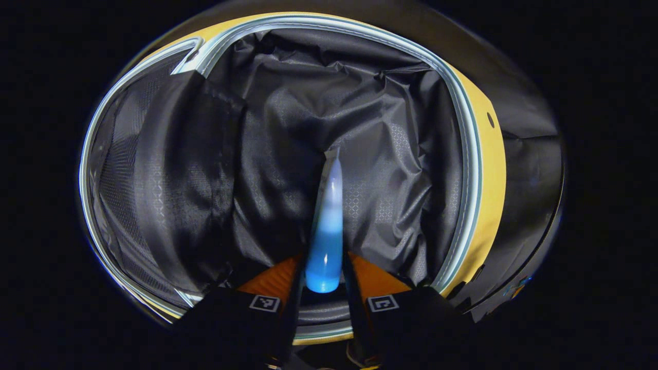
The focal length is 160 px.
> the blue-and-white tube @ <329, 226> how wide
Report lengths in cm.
2.0 cm
